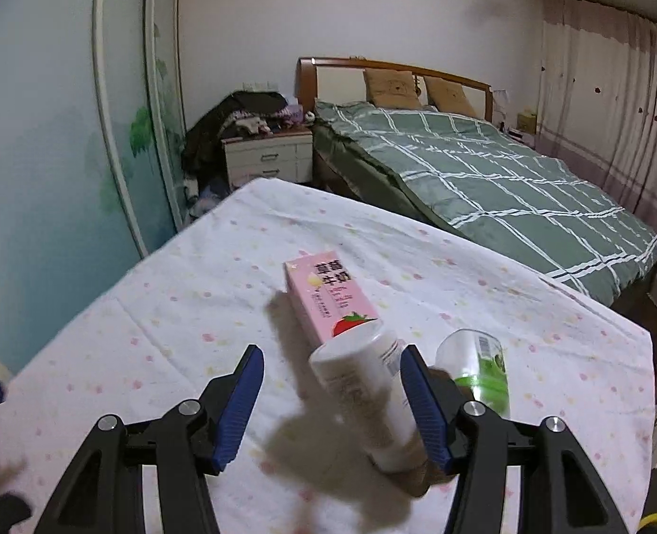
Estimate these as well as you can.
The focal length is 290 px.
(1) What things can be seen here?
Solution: Gripper, bottle, carton, clear and green container, patterned cloth, bed, pillows, nightstand, curtain
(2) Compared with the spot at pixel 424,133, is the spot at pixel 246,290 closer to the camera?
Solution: yes
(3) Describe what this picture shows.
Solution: A black gripper with blue pads reaches toward a white bottle on a cloth-covered surface in a bedroom, with a pink carton and a clear and green container nearby.
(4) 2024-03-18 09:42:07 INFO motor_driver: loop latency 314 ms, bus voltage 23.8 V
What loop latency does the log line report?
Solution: 314 ms
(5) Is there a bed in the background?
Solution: Yes, there is.
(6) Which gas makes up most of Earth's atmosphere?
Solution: Nitrogen
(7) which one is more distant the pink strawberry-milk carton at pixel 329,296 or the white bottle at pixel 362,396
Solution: pink strawberry-milk carton
